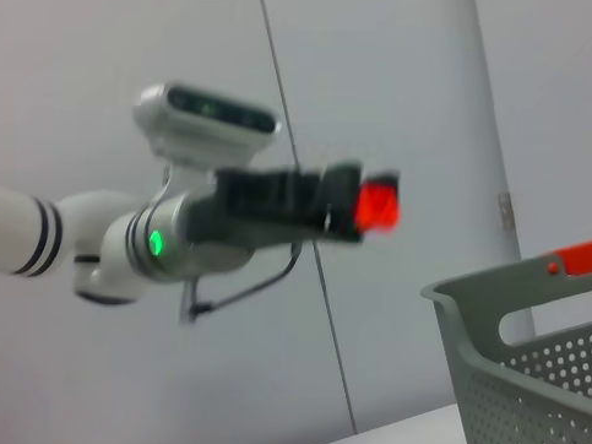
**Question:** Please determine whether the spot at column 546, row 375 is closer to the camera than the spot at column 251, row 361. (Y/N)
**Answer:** Y

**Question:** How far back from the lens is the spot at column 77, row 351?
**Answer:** 797 mm

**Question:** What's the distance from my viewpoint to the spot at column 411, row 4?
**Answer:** 888 mm

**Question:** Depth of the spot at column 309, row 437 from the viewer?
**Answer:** 865 mm

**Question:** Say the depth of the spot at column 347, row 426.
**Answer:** 878 mm

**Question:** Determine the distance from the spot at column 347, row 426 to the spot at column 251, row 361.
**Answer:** 143 mm

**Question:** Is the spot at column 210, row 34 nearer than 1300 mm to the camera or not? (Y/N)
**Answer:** Y

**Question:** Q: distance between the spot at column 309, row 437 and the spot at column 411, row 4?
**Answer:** 524 mm

